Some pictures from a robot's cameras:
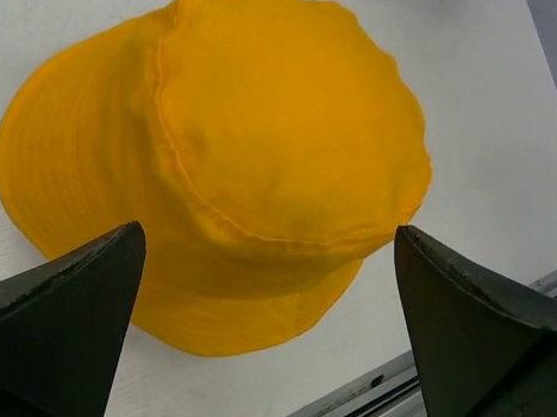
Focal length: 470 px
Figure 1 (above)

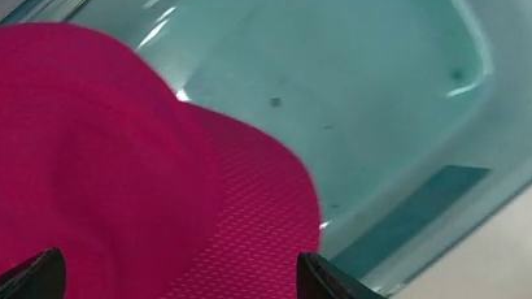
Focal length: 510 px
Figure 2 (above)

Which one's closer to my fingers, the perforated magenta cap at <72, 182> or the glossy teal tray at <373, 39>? The perforated magenta cap.
